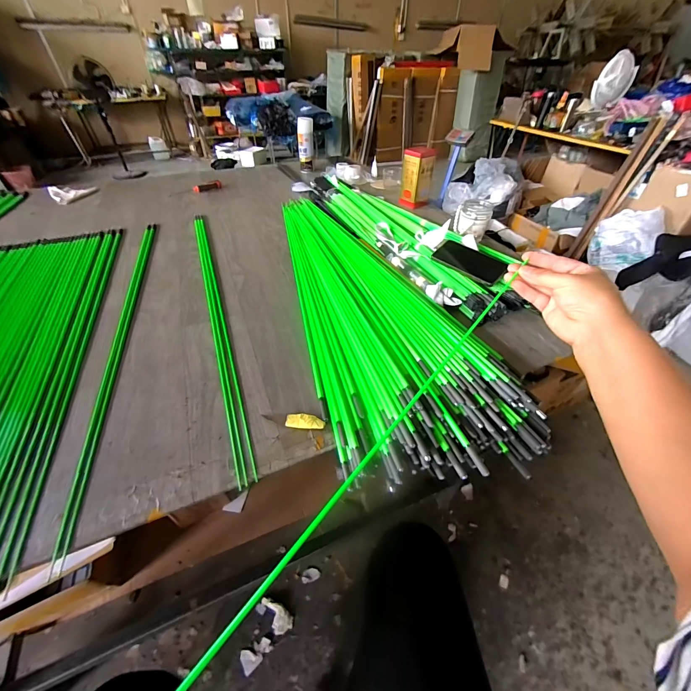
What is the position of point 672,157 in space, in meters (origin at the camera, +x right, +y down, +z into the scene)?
(1.706, -0.981, 1.605)

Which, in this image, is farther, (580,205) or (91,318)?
(580,205)

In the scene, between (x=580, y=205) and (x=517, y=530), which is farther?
(x=580, y=205)

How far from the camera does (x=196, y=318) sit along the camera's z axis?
0.665m

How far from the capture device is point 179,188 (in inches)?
51.30

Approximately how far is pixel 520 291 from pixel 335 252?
0.542m

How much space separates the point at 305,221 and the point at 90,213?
32.67 inches

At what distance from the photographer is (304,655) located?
0.852 m

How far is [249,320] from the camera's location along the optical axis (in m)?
0.655

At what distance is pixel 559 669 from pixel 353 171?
175.0 cm

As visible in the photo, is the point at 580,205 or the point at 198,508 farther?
the point at 580,205

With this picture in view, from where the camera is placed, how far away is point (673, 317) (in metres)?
1.515

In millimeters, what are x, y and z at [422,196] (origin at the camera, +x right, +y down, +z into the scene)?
(271, -527, 1091)

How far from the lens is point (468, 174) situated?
2.260m

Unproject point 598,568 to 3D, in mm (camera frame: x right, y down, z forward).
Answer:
(810, 713, 986)

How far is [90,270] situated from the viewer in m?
0.819

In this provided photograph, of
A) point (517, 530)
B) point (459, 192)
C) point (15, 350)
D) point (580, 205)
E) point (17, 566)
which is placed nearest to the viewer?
point (17, 566)

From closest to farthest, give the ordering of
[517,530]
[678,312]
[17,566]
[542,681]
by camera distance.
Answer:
[17,566] < [542,681] < [517,530] < [678,312]

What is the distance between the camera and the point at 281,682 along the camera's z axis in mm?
816

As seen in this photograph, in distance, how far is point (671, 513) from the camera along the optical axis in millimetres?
234

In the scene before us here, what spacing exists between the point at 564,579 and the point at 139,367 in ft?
4.358

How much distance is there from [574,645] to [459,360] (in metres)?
0.985

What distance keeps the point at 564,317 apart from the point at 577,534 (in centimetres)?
113.5
